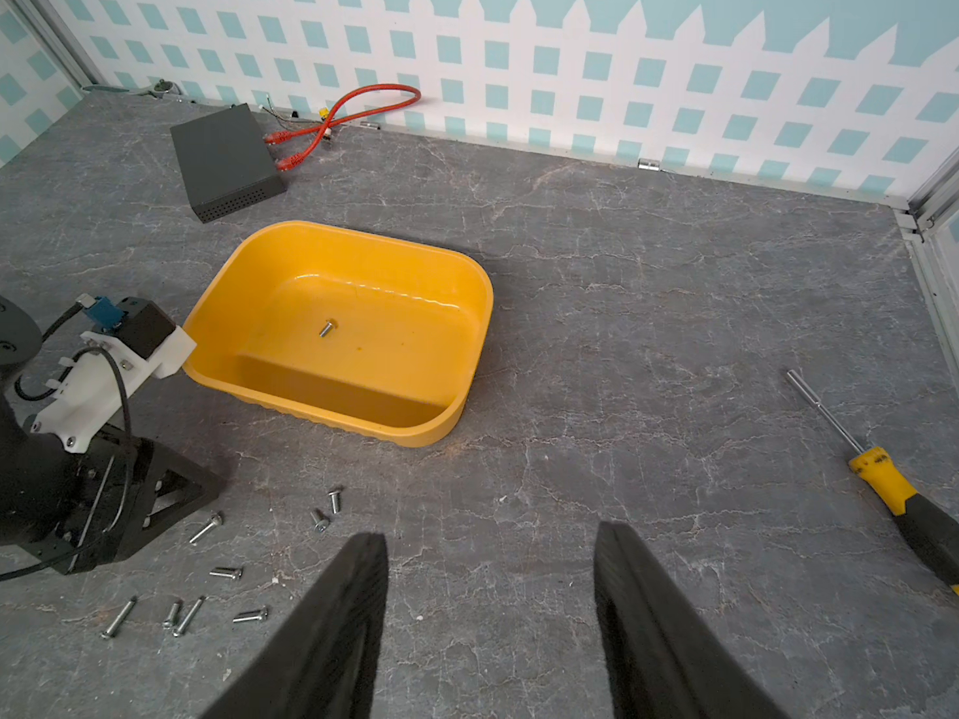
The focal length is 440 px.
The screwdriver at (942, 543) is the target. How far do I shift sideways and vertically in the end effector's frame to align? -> 0.316 m to the right and 0.185 m down
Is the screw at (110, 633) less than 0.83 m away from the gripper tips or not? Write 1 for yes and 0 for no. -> 1
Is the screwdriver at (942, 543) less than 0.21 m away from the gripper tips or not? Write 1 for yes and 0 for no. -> 0
